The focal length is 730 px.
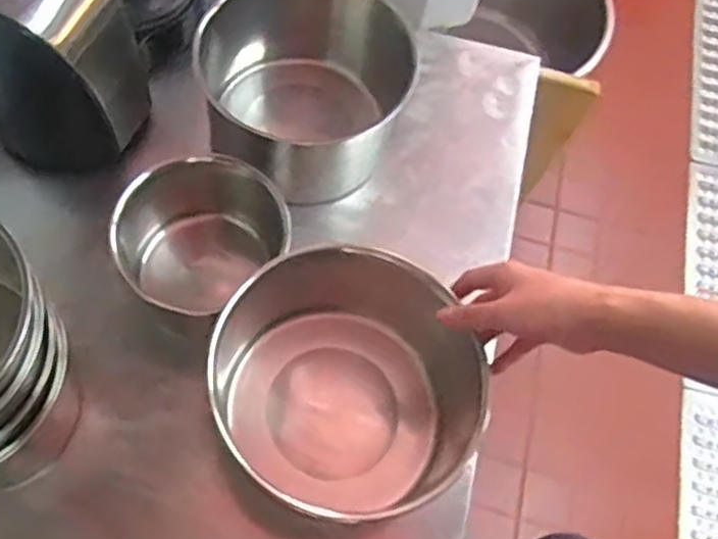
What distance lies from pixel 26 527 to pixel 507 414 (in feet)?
3.330

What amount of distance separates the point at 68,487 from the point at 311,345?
24.9 cm

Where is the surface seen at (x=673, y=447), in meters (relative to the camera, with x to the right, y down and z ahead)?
(0.560, 0.319, 1.413)

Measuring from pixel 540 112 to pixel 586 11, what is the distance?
36.1 centimetres

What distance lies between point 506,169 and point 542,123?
0.454ft

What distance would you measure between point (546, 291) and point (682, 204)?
1294 mm

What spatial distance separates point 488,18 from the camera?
1.321 m

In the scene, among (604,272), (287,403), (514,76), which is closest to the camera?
(287,403)

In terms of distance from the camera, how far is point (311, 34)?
76.3 cm

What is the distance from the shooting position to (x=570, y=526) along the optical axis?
1.425 meters

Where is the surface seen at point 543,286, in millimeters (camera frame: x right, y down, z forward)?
(130, 12, 545)

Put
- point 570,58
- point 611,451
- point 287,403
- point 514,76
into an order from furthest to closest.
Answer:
point 611,451 > point 570,58 > point 514,76 > point 287,403

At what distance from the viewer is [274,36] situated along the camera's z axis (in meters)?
0.748

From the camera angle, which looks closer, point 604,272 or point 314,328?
point 314,328

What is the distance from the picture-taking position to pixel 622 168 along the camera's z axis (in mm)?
1722

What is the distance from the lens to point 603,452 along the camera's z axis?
1.439m

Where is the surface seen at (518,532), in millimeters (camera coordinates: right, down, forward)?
(283, 474, 1390)

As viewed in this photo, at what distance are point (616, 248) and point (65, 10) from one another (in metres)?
1.311

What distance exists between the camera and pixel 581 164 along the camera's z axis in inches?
67.22

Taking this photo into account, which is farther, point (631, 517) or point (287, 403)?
point (631, 517)

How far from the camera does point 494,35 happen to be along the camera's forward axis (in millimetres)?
1351

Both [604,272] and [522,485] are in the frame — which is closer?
[522,485]

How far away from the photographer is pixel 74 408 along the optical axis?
0.658 metres
